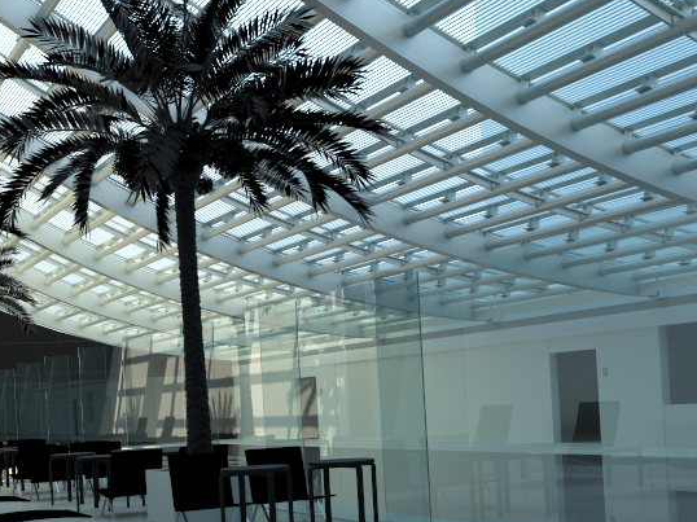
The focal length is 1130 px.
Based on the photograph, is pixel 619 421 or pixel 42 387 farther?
pixel 42 387

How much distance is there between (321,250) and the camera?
82.6ft

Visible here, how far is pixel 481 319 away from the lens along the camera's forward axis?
10486mm

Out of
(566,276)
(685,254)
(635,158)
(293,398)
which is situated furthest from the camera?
(635,158)

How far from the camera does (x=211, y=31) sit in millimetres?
14292

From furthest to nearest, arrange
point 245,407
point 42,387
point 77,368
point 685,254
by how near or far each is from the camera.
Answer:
point 42,387 → point 77,368 → point 245,407 → point 685,254

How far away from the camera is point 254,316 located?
1506 cm

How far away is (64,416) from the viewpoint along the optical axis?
23618mm

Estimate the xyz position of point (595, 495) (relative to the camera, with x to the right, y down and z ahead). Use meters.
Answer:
(1.98, 1.89, 9.05)

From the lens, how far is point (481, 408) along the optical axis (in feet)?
34.3

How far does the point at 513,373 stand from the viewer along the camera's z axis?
32.9 ft

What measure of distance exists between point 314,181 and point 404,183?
7.39 metres

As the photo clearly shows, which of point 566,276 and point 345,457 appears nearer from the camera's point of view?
point 566,276

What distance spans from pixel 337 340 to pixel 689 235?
546cm

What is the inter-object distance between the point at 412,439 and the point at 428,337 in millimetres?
1031

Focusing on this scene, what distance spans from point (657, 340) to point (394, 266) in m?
17.6

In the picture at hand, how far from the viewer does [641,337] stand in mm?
8649

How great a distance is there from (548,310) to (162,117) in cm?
522

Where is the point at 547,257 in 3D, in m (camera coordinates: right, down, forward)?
(1.66, -0.02, 9.67)

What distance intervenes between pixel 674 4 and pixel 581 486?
6724 millimetres

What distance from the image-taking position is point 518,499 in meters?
9.92

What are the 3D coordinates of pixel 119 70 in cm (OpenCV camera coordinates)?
(-240, -198, 1202)

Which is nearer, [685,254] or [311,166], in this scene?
[685,254]
